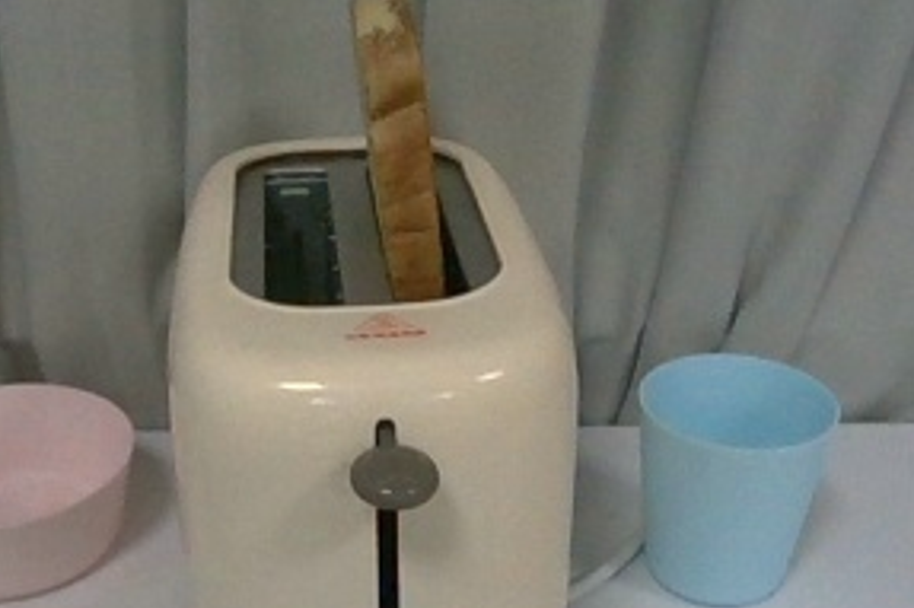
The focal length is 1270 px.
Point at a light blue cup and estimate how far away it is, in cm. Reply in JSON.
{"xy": [749, 456], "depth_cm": 46.2}
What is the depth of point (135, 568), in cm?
54.0
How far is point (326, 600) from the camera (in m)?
0.386
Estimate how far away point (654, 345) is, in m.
0.596
